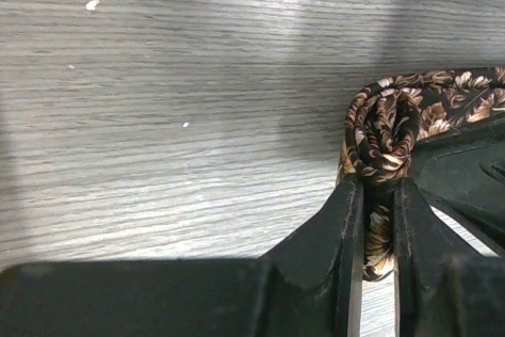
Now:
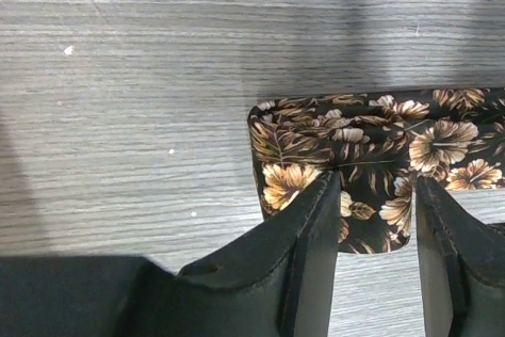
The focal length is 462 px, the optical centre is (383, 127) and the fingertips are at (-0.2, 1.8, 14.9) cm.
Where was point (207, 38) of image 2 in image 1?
[238, 0]
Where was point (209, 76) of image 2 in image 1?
[236, 40]
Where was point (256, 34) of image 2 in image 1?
out of view
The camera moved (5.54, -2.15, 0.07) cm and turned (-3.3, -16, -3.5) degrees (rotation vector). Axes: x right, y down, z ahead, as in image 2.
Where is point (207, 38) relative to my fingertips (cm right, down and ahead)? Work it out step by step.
In image 1: (238, 0)
Lens distortion: small
Without the rotation = (238, 0) rotated by (3.3, 16, 3.5) degrees = (379, -28)
Shift in x = 379 - 207 = 172 px
Pixels from centre = 379 - 383 = -4 px
Depth = (focal length * move right - pixels from centre * move ahead) / shift = (462 * 5.54 - (-4) * 0.07) / 172 = (2559.48 - (-0.28)) / 172 = 2559.76 / 172 = 14.9 cm
Right of the camera = (x - centre x) * depth / focal length = (207 - 383) * 14.9 / 462 = -5.7 cm
Down from the camera = (y - centre y) * depth / focal length = (38 - 127) * 14.9 / 462 = -2.9 cm
Offset = (right, down, depth) - fingertips = (-5.7, -2.9, 14.9) - (-0.2, 1.8, 14.9) = (-5.5, -4.7, 0.0) cm
Is that point where the fingertips would close? no
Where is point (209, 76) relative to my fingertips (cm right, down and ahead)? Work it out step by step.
In image 1: (236, 40)
Lens distortion: small
Without the rotation = (236, 40) rotated by (3.3, 16, 3.5) degrees = (375, 12)
Shift in x = 375 - 209 = 166 px
Pixels from centre = 375 - 383 = -8 px
Depth = (focal length * move right - pixels from centre * move ahead) / shift = (462 * 5.54 - (-8) * 0.07) / 166 = (2559.48 - (-0.56)) / 166 = 2560.04 / 166 = 15.4 cm
Right of the camera = (x - centre x) * depth / focal length = (209 - 383) * 15.4 / 462 = -5.8 cm
Down from the camera = (y - centre y) * depth / focal length = (76 - 127) * 15.4 / 462 = -1.7 cm
Offset = (right, down, depth) - fingertips = (-5.8, -1.7, 15.4) - (-0.2, 1.8, 14.9) = (-5.6, -3.5, 0.5) cm
Is that point where the fingertips would close? no
